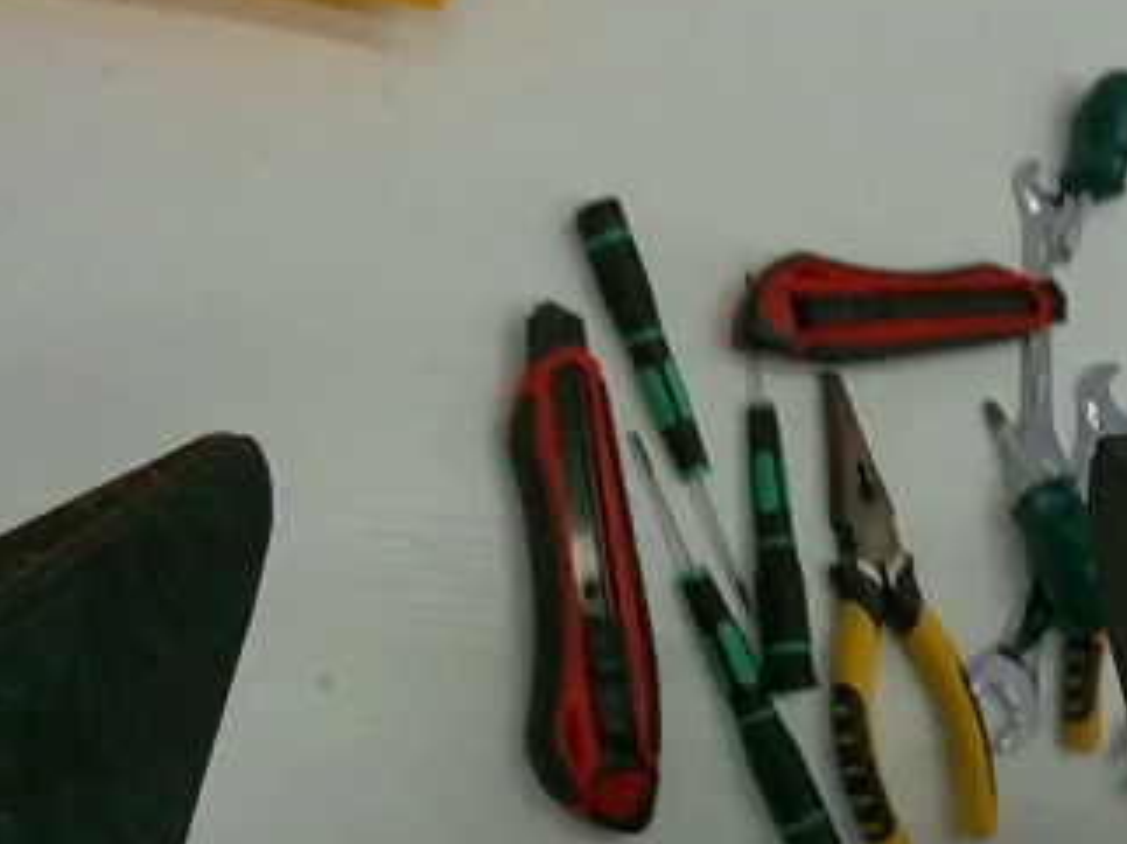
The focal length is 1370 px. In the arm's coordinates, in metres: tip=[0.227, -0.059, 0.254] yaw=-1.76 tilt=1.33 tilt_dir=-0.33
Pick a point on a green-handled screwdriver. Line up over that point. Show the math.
Green-handled screwdriver: at (775, 761)
Where the gripper would land: (219, 718)
Gap right in the image ≈ 0.165 m
Gap up in the image ≈ -0.003 m
Image right, in the arm's axes = (cos(yaw), sin(yaw)) = (cos(-1.76), sin(-1.76)) = (-0.188, -0.982)
Image up, in the arm's axes = (-sin(yaw), cos(yaw)) = (0.982, -0.188)
Move = gap right × image right + gap up × image up = 0.165 × (-0.188, -0.982) + (-0.003) × (0.982, -0.188) = (-0.034, -0.161) m
Target = tip + move = (0.227, -0.059) + (-0.034, -0.161) = (0.193, -0.220) m
Length of the move = √((-0.034)² + (-0.161)²) = 0.165 m
Already lined up (within 0.02 m)? 0.165 ≥ 0.02, so no
